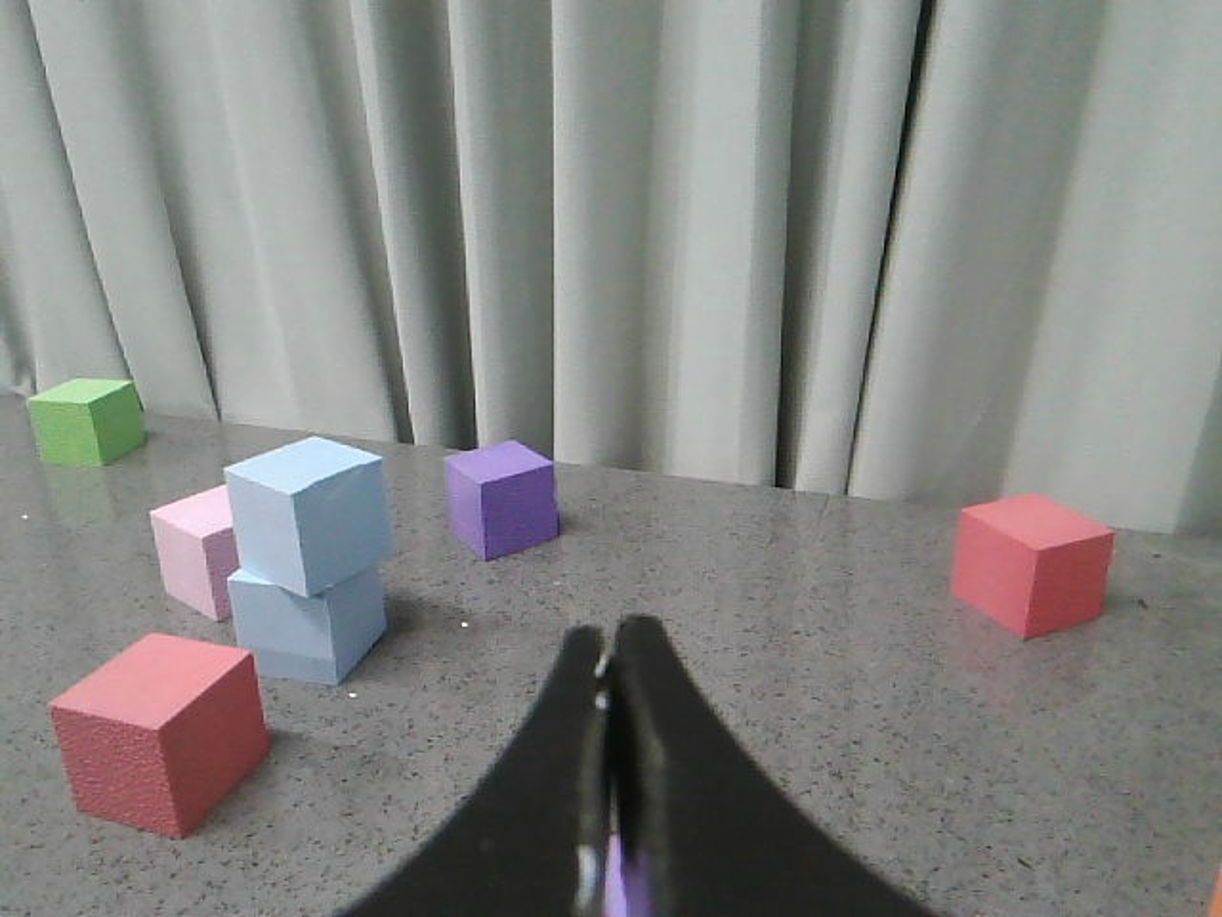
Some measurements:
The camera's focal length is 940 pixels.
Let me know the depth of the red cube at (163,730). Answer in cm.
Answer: about 40.6 cm
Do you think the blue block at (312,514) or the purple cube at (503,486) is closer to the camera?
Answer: the blue block
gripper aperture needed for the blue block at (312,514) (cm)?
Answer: about 8.0 cm
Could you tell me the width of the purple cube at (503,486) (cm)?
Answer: about 7.8 cm
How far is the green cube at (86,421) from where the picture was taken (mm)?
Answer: about 818 mm
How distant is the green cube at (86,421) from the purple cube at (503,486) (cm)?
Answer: about 41.5 cm
